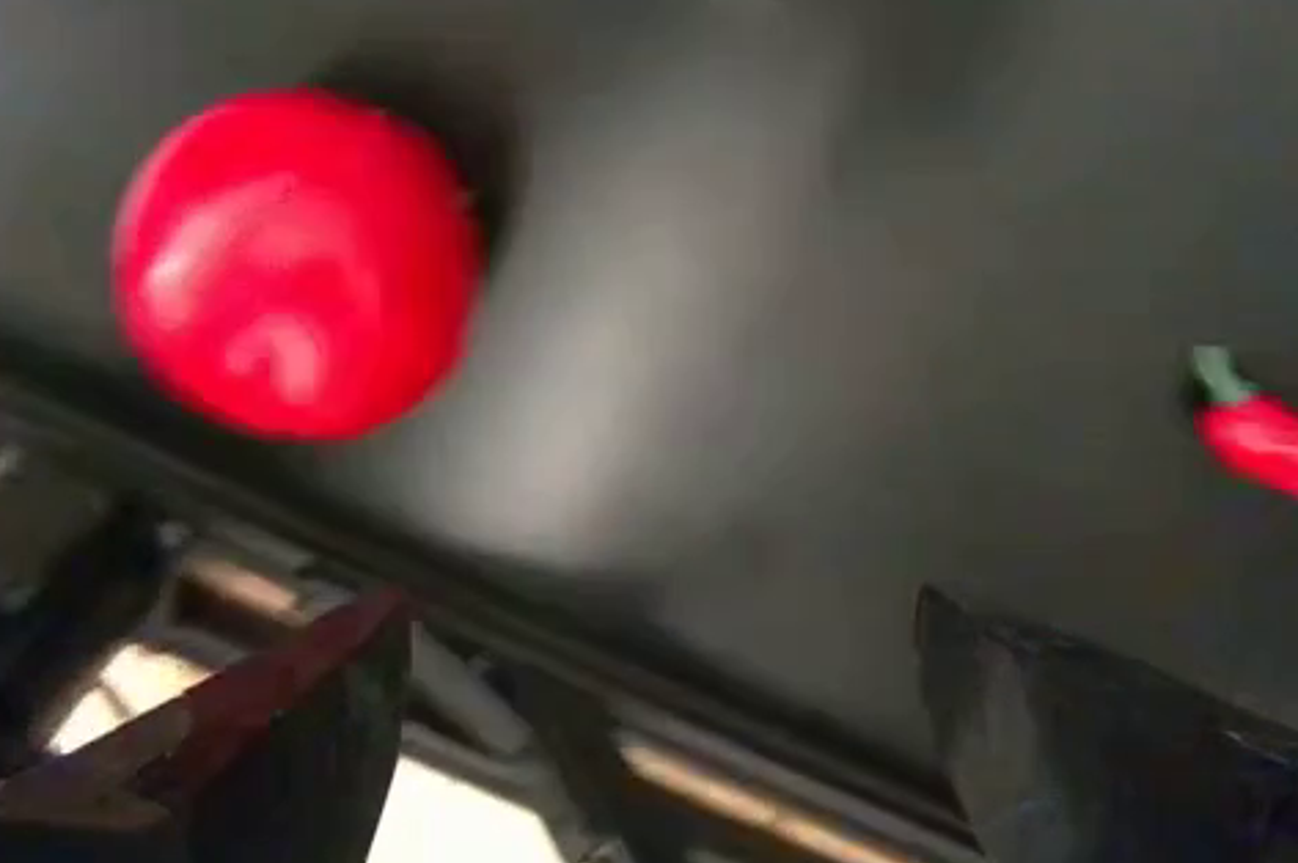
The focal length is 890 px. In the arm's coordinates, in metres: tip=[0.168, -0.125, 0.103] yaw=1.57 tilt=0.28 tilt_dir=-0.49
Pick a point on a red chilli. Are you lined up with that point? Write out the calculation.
Red chilli: pixel (1271, 446)
Where the gripper would land: (699, 264)
Offset right in the picture: about 0.128 m
Offset up in the picture: about -0.030 m
Picture right, in the arm's axes = (cos(yaw), sin(yaw)) = (cos(1.57), sin(1.57)) = (0.001, 1.000)
Picture up, in the arm's axes = (-sin(yaw), cos(yaw)) = (-1.000, 0.001)
Move = offset right * picture right + offset up * picture up = 0.128 * (0.001, 1.000) + (-0.030) * (-1.000, 0.001) = (0.030, 0.128) m
New position = tip + move = (0.168, -0.125) + (0.030, 0.128) = (0.198, 0.003) m
Length of the move = sqrt(0.030^2 + 0.128^2) = 0.131 m
Lined up (within 0.02 m)? 0.131 >= 0.02, so no
